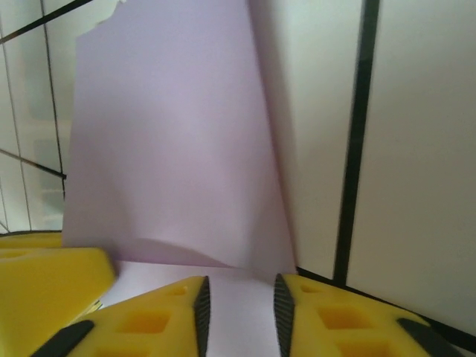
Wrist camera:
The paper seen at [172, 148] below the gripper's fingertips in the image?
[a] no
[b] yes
a
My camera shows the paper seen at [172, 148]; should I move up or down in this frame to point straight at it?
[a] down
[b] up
b
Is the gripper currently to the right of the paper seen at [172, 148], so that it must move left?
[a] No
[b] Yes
b
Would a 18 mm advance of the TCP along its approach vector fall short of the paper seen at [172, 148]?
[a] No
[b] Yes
b
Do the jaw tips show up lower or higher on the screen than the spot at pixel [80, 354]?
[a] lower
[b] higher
b
